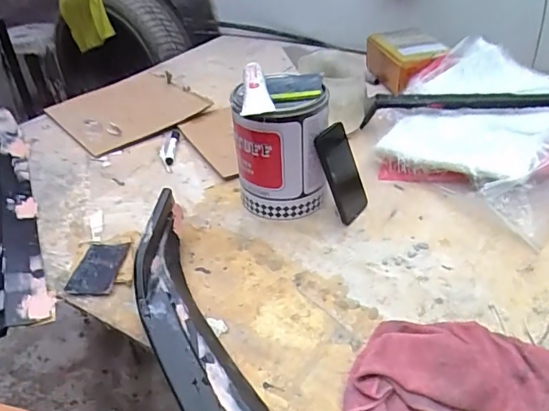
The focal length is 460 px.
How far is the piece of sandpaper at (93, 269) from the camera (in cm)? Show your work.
Opposite edges: (64, 291), (130, 243)
True size ≈ 13.1 cm
Size in pixels = √((130 − 64)² + (291 − 243)²) = 82 px
Depth = focal length × true size ÷ size in pixels = 460 × 13.1 ÷ 82 = 73.5 cm
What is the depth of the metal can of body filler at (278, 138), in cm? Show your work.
Opposite edges: (279, 73), (278, 219)
True size ≈ 25.9 cm
Size in pixels = √((279 − 278)² + (219 − 73)²) = 146 px
Depth = focal length × true size ÷ size in pixels = 460 × 25.9 ÷ 146 = 81.6 cm
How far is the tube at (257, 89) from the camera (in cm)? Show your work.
Opposite edges: (256, 62), (256, 115)
True size ≈ 8.5 cm
Size in pixels = 115 − 62 = 53 px
Depth = focal length × true size ÷ size in pixels = 460 × 8.5 ÷ 53 = 73.8 cm
